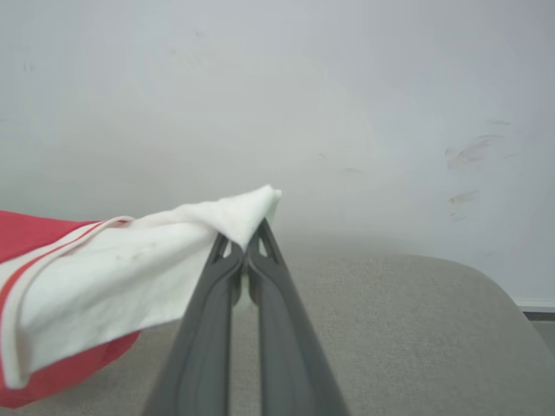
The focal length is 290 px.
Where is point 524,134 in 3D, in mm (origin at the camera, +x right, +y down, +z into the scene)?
(386, -115, 467)

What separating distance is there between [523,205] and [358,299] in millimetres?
404

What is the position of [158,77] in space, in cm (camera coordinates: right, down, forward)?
(-18.6, -20.6, 41.8)

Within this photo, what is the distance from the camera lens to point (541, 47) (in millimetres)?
394

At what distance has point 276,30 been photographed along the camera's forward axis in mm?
385

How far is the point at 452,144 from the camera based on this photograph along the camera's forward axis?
48.0cm

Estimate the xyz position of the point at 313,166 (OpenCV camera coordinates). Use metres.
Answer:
(0.062, -0.074, 0.508)

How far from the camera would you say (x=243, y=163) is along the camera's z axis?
50.6cm

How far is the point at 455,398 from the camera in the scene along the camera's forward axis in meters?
0.286

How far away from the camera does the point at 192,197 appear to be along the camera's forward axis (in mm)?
549

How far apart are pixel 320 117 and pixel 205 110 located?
0.611 feet

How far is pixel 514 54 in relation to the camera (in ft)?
1.316

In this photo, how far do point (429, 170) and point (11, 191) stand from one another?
85.9cm

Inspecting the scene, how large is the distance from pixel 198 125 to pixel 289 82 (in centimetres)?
16.4

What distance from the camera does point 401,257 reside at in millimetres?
450

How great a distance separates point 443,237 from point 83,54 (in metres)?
0.729

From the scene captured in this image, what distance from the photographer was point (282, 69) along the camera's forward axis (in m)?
0.414

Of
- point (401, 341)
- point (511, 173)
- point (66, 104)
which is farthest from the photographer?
point (511, 173)

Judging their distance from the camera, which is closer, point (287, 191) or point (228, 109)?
point (228, 109)

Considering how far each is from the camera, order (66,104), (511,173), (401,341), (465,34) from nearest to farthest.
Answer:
(401,341) → (465,34) → (66,104) → (511,173)

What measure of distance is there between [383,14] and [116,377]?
53.6cm

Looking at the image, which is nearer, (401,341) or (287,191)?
(401,341)

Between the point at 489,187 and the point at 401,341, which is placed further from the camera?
the point at 489,187
